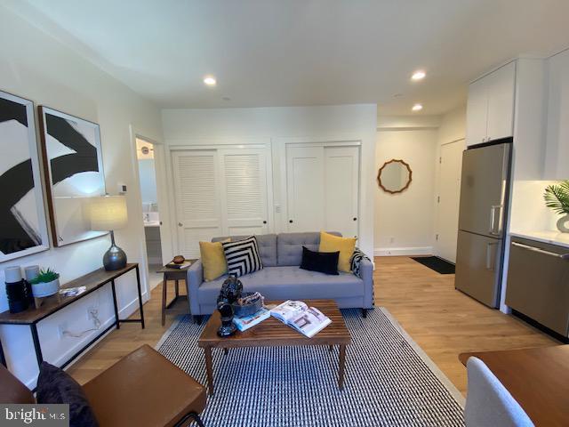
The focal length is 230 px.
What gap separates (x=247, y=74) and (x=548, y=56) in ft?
9.73

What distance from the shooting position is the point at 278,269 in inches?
110

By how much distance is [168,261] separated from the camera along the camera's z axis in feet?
12.6

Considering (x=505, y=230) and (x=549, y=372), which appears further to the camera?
(x=505, y=230)

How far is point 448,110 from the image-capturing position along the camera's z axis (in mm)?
3990

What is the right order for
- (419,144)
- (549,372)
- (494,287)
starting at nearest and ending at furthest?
(549,372) → (494,287) → (419,144)

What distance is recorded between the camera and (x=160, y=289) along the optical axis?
341 centimetres

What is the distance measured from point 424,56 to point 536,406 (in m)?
2.65

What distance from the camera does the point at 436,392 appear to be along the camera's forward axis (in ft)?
5.24

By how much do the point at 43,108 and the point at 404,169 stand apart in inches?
193

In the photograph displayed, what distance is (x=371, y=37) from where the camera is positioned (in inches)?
76.6

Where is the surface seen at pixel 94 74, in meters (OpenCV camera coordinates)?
(-1.84, -1.35, 2.28)

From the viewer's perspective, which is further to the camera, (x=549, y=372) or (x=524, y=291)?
(x=524, y=291)

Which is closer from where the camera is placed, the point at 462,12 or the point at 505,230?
the point at 462,12

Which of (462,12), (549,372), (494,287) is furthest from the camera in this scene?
(494,287)

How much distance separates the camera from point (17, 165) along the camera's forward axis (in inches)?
61.5

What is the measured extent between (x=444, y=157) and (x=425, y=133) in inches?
22.8

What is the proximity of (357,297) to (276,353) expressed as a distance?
101cm

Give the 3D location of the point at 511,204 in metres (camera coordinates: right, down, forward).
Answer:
(2.36, -0.10, 2.44)

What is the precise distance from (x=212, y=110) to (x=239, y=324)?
3203 millimetres

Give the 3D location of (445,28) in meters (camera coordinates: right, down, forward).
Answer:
(1.27, -1.45, 1.84)

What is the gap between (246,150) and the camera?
3732mm

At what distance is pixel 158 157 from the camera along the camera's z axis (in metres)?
3.68
